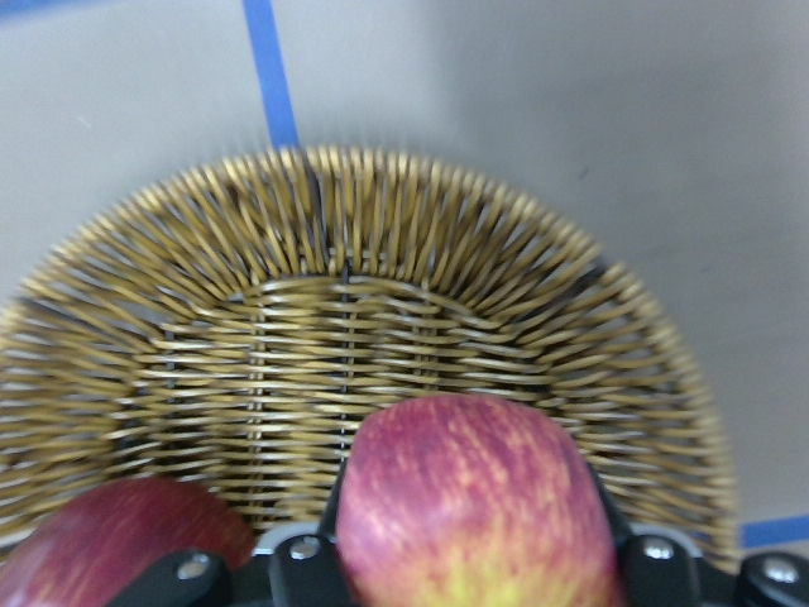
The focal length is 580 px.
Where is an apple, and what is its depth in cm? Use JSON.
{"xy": [470, 505], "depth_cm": 10.1}
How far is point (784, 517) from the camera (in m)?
0.233
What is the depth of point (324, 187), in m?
0.197
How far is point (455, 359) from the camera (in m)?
0.214
